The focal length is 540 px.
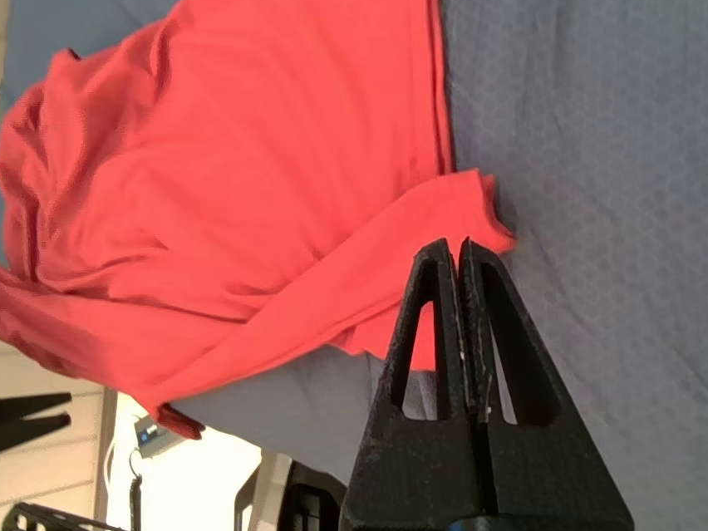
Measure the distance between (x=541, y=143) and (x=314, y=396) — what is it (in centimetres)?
22.0

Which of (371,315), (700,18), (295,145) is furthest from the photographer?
(295,145)

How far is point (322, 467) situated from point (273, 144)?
0.23 m

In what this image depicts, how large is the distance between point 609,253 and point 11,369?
1465mm

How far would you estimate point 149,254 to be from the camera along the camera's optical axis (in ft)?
1.50

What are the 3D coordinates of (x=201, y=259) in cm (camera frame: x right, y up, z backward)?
(-11.1, 0.4, -41.1)

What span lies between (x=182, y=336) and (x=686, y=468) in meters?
0.35

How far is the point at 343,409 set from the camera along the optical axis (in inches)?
13.95

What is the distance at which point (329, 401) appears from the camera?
361mm

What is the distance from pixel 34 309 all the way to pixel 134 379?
13.8 centimetres

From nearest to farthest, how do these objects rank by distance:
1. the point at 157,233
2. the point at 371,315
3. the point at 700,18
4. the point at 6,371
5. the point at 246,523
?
the point at 700,18 → the point at 371,315 → the point at 157,233 → the point at 246,523 → the point at 6,371

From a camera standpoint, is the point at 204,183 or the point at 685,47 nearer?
the point at 685,47

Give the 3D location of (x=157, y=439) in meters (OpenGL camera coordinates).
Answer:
(-0.466, -0.416, -1.333)

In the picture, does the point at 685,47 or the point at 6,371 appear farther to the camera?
the point at 6,371

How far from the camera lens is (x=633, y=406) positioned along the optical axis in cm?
23.5

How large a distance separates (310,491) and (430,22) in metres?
0.71

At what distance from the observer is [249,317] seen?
0.39 m

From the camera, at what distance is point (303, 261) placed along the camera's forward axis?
0.35m

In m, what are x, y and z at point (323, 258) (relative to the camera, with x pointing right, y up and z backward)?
(-0.018, 0.004, -0.342)

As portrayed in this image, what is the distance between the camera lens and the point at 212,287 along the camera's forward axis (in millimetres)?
408

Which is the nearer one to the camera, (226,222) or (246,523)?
(226,222)

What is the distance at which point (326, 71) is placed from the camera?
1.143 ft

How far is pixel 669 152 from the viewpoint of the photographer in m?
0.23
